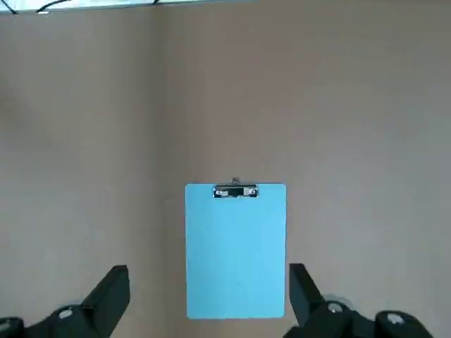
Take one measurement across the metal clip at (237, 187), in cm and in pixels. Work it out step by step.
True size ≈ 9.5 cm
Opposite edges: (214, 187), (258, 187)
Size in pixels = 258 - 214 = 44 px
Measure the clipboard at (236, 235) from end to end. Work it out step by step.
True size ≈ 31.5 cm
Opposite edges: (236, 179), (236, 317)
Size in pixels = 317 - 179 = 138 px
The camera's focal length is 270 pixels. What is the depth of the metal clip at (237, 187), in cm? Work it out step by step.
Distance from the camera = focal length · true size / size in pixels = 270 · 9.5 / 44 = 58.3 cm
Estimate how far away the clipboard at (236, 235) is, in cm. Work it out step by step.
Distance from the camera = focal length · true size / size in pixels = 270 · 31.5 / 138 = 61.6 cm
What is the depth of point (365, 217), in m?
0.607
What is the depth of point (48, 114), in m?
0.577
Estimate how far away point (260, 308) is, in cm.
61.4
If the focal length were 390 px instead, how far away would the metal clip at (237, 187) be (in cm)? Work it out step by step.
Distance from the camera = focal length · true size / size in pixels = 390 · 9.5 / 44 = 84.2 cm
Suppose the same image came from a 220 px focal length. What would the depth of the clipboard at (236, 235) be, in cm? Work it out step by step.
Distance from the camera = focal length · true size / size in pixels = 220 · 31.5 / 138 = 50.2 cm
